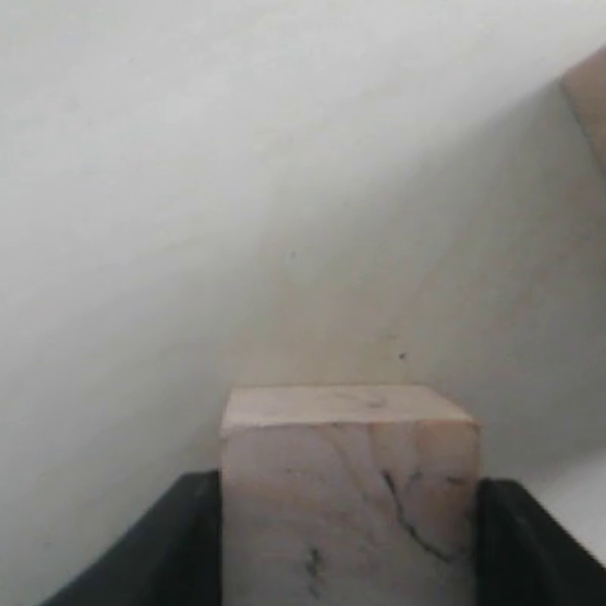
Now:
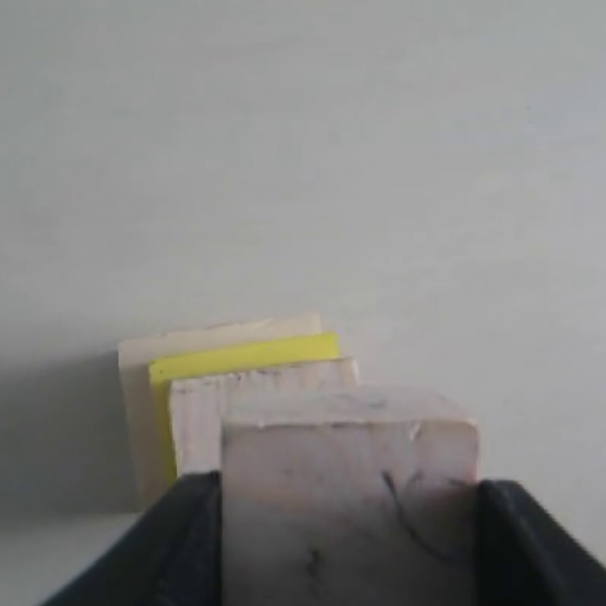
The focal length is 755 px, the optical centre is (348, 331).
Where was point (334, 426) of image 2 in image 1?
moved
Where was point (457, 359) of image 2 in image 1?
out of view
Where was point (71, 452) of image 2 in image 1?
[513, 342]
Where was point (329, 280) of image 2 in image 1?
out of view
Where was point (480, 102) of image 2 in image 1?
out of view
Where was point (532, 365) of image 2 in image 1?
out of view
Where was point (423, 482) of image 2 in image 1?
moved
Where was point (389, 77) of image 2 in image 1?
out of view
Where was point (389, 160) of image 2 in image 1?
out of view
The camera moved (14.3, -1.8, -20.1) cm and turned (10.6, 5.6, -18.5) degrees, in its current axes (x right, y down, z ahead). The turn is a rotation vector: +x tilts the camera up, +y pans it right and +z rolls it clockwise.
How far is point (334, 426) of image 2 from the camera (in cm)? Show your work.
Same point in image 1: it moved, so can't triangulate
Depth ≈ 11.0 cm
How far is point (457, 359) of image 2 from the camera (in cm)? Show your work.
Same point in image 1: out of view, so can't triangulate
Depth ≈ 40.4 cm
